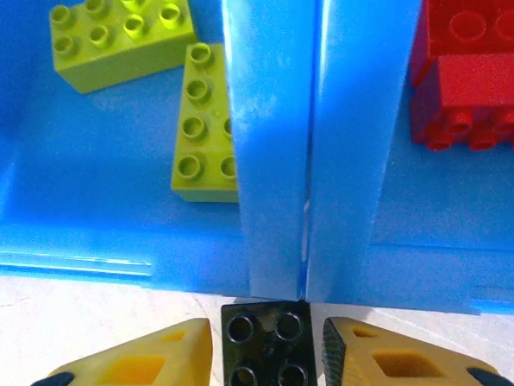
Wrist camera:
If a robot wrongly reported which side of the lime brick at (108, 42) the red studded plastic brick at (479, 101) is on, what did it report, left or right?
left
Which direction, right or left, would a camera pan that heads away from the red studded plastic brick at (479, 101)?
left
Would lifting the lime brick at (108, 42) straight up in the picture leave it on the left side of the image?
yes
